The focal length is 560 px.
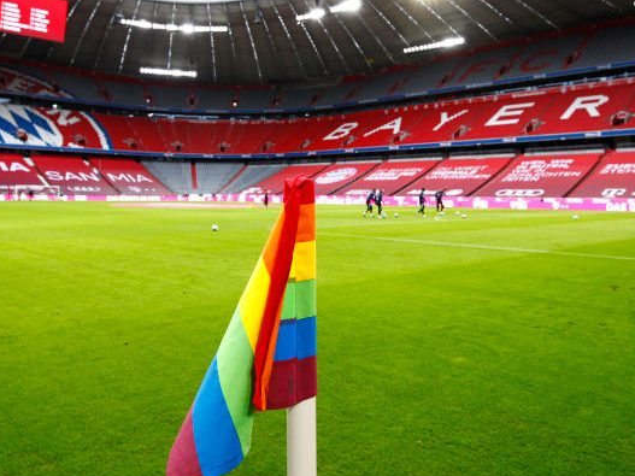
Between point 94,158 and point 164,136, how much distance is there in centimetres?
1027

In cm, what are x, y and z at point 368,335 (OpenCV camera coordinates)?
(50, 99, 571)

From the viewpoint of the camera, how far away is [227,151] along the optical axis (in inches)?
2822

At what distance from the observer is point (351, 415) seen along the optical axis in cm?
369

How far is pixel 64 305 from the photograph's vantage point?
6819mm

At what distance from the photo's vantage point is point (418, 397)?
4034 mm

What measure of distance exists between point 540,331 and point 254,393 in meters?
5.02

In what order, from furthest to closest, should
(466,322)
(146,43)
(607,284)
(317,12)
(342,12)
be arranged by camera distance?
(146,43) → (342,12) → (317,12) → (607,284) → (466,322)

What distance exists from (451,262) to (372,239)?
16.0 ft

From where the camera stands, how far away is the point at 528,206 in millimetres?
38636

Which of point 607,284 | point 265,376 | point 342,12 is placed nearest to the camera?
point 265,376

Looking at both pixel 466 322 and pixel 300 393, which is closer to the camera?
pixel 300 393

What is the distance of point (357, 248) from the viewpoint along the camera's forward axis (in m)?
13.5

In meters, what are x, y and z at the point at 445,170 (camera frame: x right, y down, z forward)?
(11.65, -6.18, 52.09)

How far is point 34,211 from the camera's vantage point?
2945 cm

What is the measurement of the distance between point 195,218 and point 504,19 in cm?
3967

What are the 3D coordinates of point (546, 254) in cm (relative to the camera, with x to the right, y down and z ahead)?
(494, 37, 1236)

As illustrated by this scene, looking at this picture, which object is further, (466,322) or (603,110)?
(603,110)

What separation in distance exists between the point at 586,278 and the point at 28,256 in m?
10.4

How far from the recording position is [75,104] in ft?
214

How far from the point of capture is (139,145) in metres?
66.9

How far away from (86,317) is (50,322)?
38 centimetres

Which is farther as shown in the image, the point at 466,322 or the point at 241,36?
the point at 241,36
